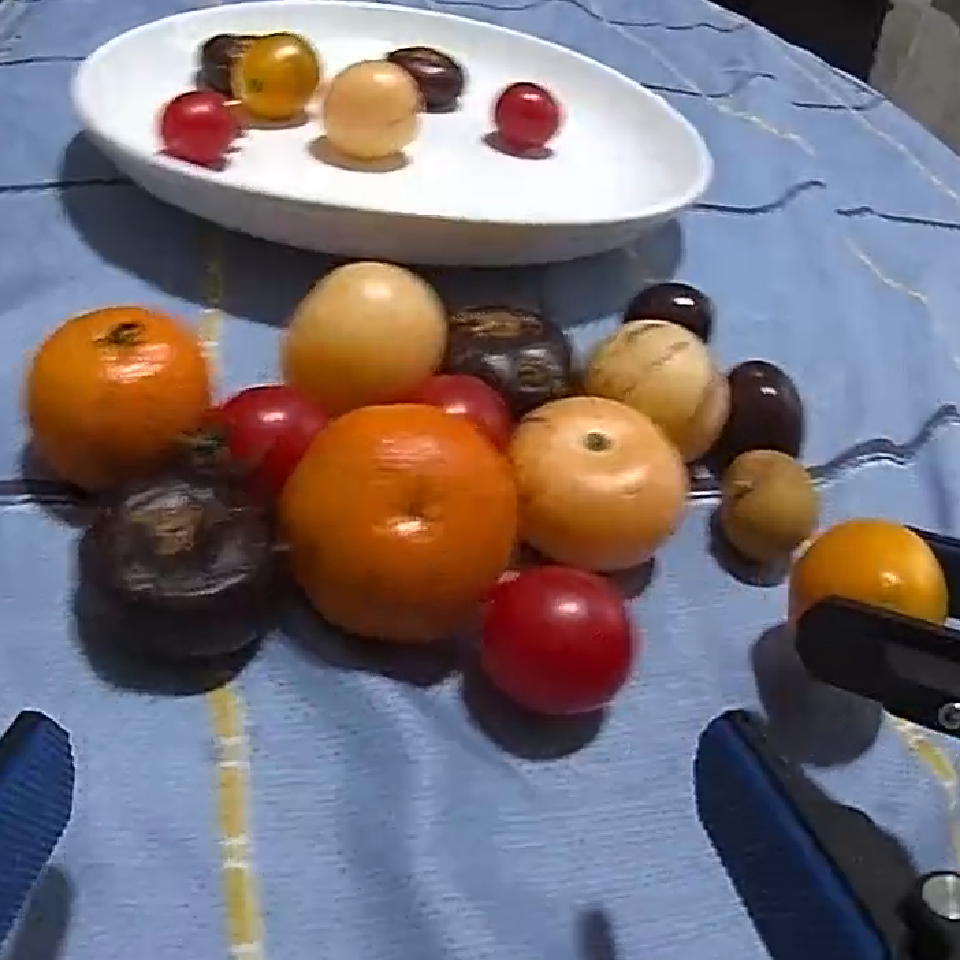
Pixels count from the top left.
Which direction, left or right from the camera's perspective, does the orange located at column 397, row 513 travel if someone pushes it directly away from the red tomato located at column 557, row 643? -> left
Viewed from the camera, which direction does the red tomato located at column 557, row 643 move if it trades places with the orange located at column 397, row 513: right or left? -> left
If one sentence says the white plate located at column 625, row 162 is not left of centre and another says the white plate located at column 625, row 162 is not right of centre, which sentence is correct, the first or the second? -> the first
